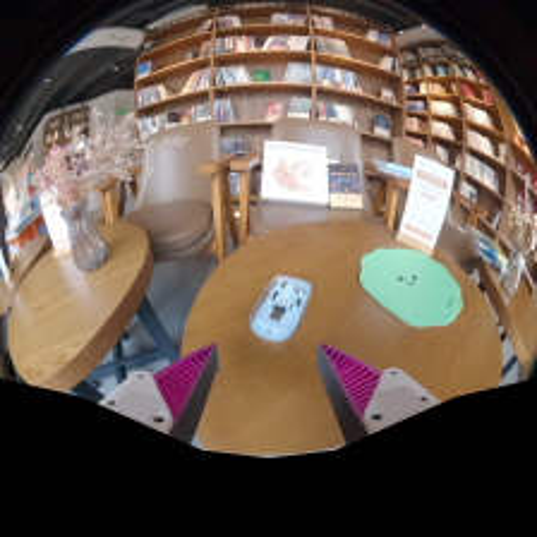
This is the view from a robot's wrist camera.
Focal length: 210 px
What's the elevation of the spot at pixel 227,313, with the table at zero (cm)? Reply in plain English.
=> It's 0.0 cm up.
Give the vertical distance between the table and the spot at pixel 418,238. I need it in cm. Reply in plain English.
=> Its height is 2.5 cm.
